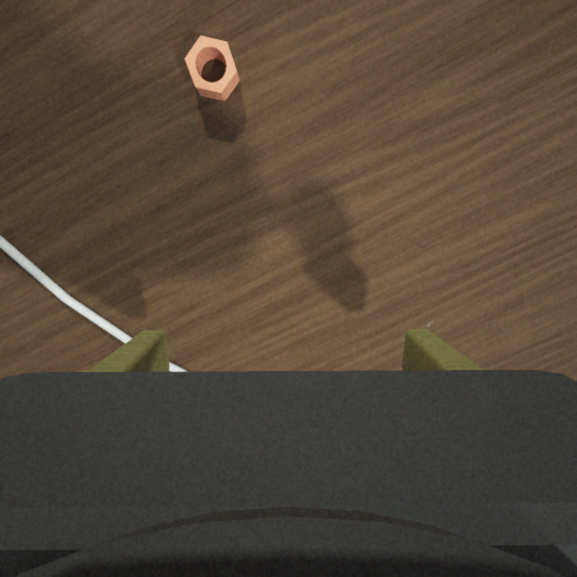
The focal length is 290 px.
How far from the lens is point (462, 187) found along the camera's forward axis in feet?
0.41

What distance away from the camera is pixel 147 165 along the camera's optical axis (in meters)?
0.12

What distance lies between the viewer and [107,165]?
118mm

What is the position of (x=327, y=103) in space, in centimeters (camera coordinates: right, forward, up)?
(1.5, 11.5, 7.3)

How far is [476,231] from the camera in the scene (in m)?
0.13

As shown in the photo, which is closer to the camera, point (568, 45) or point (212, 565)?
point (212, 565)

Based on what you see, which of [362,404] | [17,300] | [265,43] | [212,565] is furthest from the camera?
[17,300]

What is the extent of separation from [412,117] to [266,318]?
4.13 inches

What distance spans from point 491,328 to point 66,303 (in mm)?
199

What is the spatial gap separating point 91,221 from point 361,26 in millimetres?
132

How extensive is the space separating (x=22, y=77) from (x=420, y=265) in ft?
0.58

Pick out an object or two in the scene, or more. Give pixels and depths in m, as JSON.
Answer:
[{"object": "nut", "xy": [203, 56], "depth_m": 0.106}]

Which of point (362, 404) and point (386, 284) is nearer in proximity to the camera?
point (362, 404)

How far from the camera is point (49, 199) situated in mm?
121

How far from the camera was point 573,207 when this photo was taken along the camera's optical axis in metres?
0.13

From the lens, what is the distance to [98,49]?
4.26 inches

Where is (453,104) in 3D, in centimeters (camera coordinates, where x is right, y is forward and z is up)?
(6.6, 11.7, 7.4)

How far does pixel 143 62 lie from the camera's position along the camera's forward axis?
0.11m
